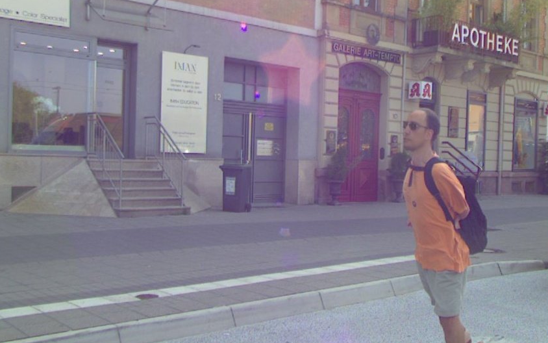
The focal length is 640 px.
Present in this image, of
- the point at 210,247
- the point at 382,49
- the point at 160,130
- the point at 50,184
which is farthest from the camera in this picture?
the point at 382,49

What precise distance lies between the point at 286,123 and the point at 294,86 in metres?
1.02

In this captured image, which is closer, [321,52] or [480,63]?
[321,52]

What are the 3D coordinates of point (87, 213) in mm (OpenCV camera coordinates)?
(-3481, 750, 12014)

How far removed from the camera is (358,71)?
19.0 meters

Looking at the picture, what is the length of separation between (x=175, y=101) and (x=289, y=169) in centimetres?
423

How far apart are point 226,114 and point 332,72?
11.1ft

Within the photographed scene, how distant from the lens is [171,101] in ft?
48.0

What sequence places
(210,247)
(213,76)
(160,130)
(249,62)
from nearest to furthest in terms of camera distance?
(210,247) < (160,130) < (213,76) < (249,62)

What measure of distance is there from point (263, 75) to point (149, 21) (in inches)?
158

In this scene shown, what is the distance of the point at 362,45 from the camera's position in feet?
60.7

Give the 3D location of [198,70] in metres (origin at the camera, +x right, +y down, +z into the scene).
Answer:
(-1.78, -2.28, 15.09)

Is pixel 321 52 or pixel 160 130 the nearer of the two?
pixel 160 130

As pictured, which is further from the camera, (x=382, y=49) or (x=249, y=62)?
(x=382, y=49)

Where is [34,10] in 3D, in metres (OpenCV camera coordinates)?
(-4.72, -3.04, 12.58)

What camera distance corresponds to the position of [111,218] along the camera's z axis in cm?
1148

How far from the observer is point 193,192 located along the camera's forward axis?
14668 millimetres

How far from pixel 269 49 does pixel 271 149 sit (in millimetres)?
2595

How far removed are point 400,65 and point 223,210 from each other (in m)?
8.47

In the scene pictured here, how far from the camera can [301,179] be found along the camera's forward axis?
685 inches

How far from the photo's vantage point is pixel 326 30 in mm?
17426

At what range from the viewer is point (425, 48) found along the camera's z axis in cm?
1969

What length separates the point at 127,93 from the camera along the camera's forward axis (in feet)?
47.0
